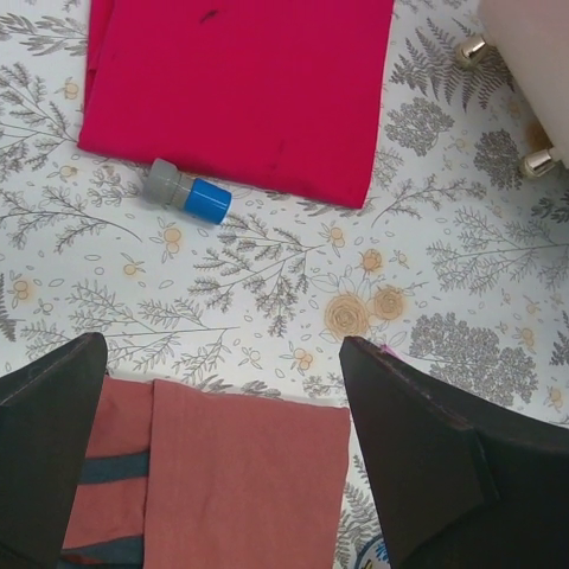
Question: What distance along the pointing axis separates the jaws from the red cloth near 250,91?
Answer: Around 28.5 centimetres forward.

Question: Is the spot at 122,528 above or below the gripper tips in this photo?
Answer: In the photo, the spot at 122,528 is below the gripper tips.

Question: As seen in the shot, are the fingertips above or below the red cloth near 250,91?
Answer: The fingertips appear below the red cloth near 250,91 in the shot.

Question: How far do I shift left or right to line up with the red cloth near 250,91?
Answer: Probably 1.9 centimetres right.

